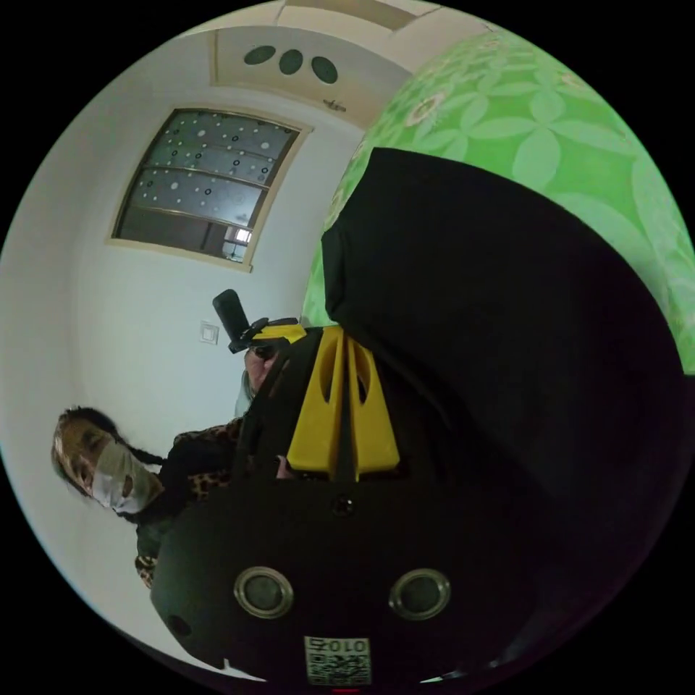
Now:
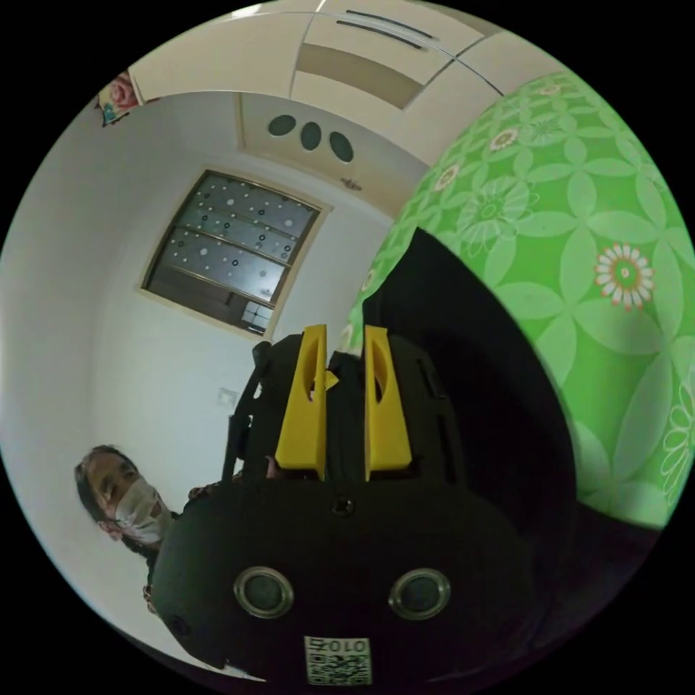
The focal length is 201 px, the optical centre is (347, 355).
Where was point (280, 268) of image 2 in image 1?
[257, 191]
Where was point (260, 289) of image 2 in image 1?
[236, 214]
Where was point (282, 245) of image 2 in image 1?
[259, 168]
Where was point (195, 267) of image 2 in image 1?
[166, 203]
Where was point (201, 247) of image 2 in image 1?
[171, 182]
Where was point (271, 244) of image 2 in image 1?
[247, 168]
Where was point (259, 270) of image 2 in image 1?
[234, 195]
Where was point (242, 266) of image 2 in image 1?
[215, 194]
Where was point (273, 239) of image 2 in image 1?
[248, 163]
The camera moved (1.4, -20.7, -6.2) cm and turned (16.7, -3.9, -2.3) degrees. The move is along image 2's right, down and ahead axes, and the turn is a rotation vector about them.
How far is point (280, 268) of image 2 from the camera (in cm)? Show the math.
Match in image 1: (257, 191)
Lens distortion: too large to triangulate
Depth ≈ 204.0 cm
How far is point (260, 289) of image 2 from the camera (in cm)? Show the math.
Match in image 1: (236, 214)
Lens distortion: too large to triangulate
Depth ≈ 201.9 cm
